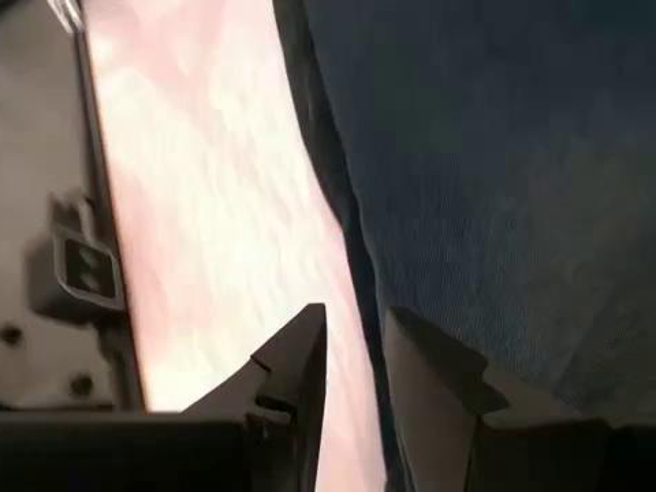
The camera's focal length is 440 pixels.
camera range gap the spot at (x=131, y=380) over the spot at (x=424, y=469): 18 cm
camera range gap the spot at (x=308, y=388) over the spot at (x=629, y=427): 4 cm
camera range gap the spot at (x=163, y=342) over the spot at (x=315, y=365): 18 cm
